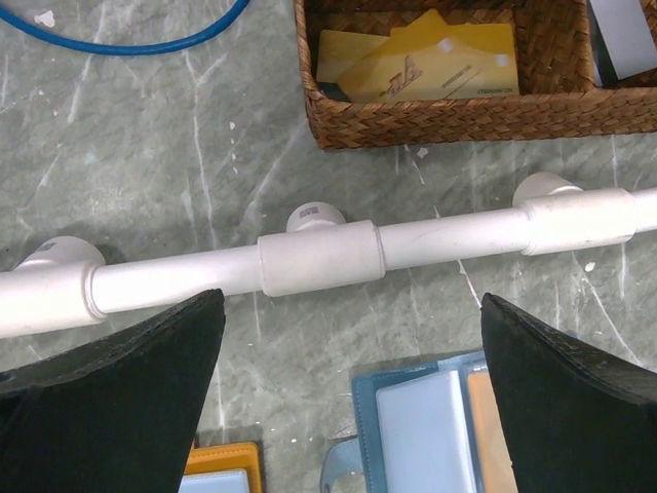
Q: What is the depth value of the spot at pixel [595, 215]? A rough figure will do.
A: Roughly 9 inches from the viewpoint.
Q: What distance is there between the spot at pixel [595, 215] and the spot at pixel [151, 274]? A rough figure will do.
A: About 10 inches.
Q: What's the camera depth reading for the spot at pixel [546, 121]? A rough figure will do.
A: Its depth is about 10 inches.
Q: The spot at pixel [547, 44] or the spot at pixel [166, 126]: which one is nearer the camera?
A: Going with the spot at pixel [547, 44].
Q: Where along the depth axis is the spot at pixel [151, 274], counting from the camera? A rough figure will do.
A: 9 inches or so.
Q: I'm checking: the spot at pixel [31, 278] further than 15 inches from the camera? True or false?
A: false
